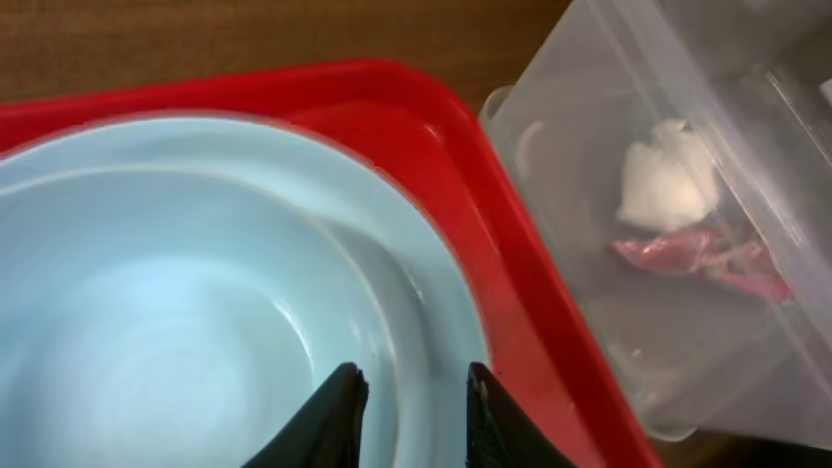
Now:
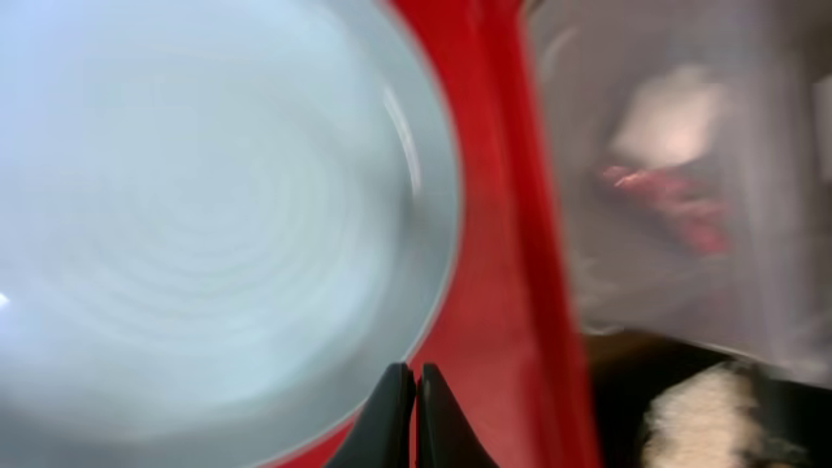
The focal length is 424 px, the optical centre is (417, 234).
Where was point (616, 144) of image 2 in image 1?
[623, 216]
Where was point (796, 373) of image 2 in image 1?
out of view
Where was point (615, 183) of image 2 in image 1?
[639, 255]
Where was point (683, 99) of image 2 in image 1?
[675, 154]
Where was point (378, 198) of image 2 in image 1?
[377, 346]
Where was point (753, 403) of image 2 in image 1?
out of view
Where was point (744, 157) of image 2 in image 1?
[767, 188]
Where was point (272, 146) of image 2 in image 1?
[250, 322]
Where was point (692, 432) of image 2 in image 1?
out of view
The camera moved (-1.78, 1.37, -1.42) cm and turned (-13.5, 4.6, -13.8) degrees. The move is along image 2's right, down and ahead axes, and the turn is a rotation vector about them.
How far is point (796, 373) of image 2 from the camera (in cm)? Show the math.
Match in image 1: out of view, so can't triangulate
Estimated depth ≈ 31.7 cm
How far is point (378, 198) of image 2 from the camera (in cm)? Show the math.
Match in image 1: (377, 346)
Lens distortion: small
Corrected for the turn = (377, 346) rotated by (13.5, -4.6, 13.8) degrees = (331, 229)
Disparity in x = 331 − 378 = -47 px
Pixels from centre = 331 − 417 = -86 px
Depth = (focal length × move right − pixels from centre × move ahead) / disparity = (424 × (-1.78) − (-86) × (-1.42)) / (-47) = (-754.72 − 122.12) / (-47) = -876.84 / (-47) = 18.7 cm
